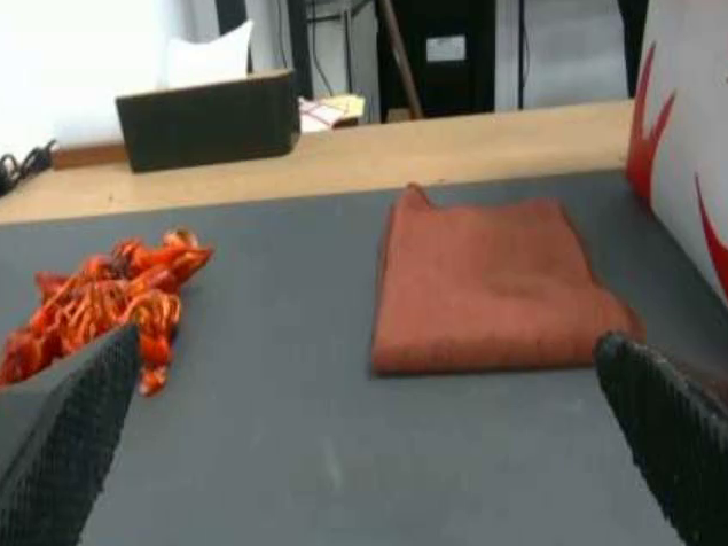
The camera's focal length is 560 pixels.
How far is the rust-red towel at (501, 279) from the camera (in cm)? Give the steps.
Real size ≈ 14.0 cm
Opposite edges: (378, 279), (596, 279)
Size in pixels = 596 - 378 = 218 px
Depth = focal length × real size / size in pixels = 560 × 14.0 / 218 = 36.0 cm
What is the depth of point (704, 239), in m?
0.343
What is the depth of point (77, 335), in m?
0.363
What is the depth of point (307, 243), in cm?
50.1
